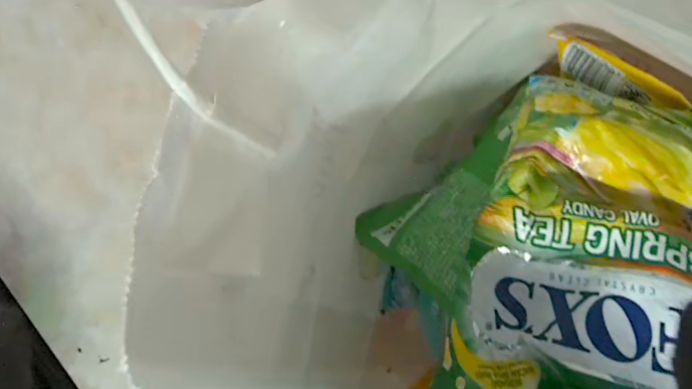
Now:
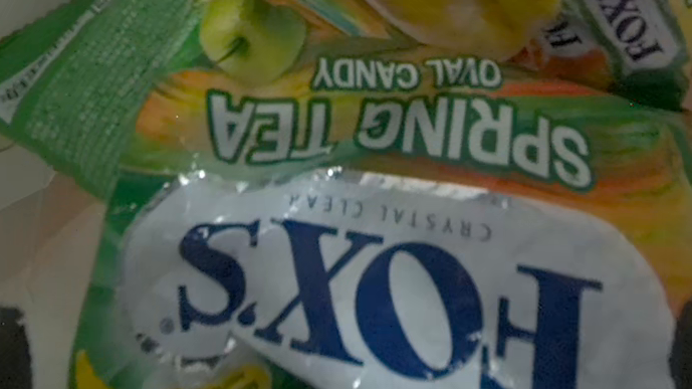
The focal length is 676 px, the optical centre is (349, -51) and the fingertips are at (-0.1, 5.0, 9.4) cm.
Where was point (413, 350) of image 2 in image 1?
[616, 347]
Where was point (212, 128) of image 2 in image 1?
[515, 222]
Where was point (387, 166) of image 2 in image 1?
[599, 261]
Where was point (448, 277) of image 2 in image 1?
[633, 312]
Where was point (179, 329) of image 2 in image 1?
[495, 328]
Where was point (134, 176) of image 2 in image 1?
[478, 242]
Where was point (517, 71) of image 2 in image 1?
[671, 224]
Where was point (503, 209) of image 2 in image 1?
[662, 281]
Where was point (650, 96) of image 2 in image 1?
out of view
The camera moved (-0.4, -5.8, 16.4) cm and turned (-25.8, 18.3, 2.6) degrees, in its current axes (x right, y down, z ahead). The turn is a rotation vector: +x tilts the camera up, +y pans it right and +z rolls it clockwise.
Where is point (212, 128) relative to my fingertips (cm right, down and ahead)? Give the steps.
Same point in image 1: (515, 222)
Lens distortion: small, but non-square pixels can throw off triangulation
Depth ~ 12.0 cm
Right of the camera ~ -2.4 cm
Down from the camera ~ 3.0 cm
From the fingertips = (right, down, depth) - fingertips = (-2.4, 3.0, 12.0) - (-0.1, 5.0, 9.4) = (-2.3, -2.0, 2.6) cm
Would closing now pinch that exact spot? no
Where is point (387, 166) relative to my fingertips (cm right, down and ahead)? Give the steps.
Same point in image 1: (599, 261)
Lens distortion: small, but non-square pixels can throw off triangulation
Depth ~ 11.2 cm
Right of the camera ~ 0.6 cm
Down from the camera ~ 3.4 cm
From the fingertips = (right, down, depth) - fingertips = (0.6, 3.4, 11.2) - (-0.1, 5.0, 9.4) = (0.7, -1.6, 1.8) cm
Would closing now pinch that exact spot? no
